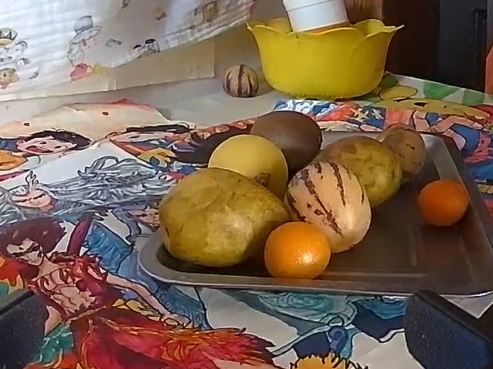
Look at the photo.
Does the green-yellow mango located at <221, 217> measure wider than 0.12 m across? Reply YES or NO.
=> NO
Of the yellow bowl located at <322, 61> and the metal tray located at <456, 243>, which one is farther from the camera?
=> the yellow bowl
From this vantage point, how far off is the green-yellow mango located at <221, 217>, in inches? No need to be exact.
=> around 11 in
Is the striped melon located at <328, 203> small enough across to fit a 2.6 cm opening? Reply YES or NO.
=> NO
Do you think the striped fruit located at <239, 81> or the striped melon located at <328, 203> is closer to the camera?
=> the striped melon
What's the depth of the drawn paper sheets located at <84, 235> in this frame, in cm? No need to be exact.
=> around 33 cm
